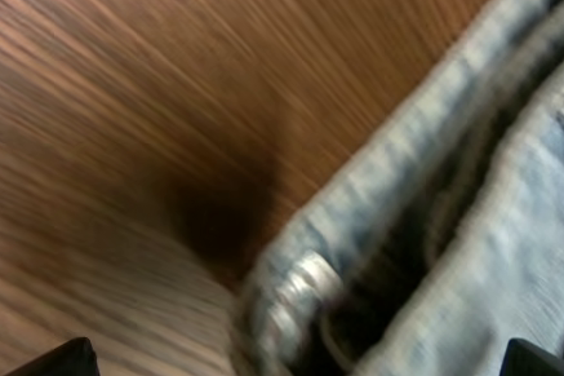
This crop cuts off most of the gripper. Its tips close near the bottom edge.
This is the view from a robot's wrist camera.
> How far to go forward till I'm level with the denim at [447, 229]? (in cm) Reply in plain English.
The denim at [447, 229]: 7.5 centimetres.
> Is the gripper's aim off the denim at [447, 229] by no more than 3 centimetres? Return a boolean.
false
